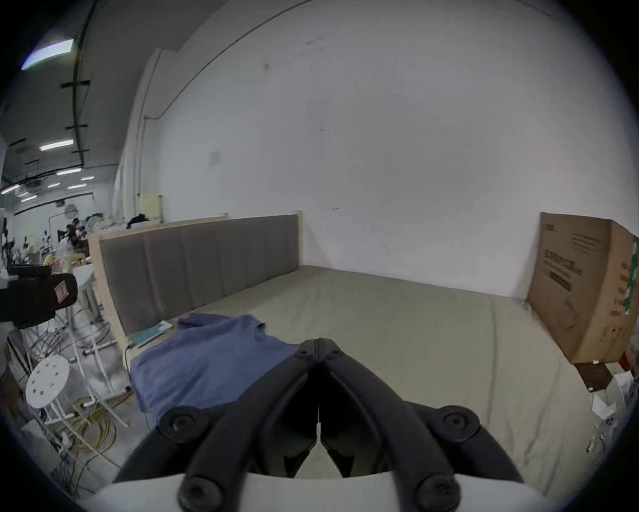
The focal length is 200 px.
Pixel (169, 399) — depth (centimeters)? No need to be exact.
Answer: Close to 27 centimeters.
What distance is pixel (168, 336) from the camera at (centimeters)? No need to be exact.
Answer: I'd say 50 centimeters.
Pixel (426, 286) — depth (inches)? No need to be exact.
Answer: Maybe 38 inches.
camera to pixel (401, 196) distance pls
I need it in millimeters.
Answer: Pixel (401, 196) sits about 1001 millimeters away.
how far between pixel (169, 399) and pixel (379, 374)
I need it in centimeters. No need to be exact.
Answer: Around 51 centimeters, point to point.
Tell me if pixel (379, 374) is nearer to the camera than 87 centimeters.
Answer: Yes.
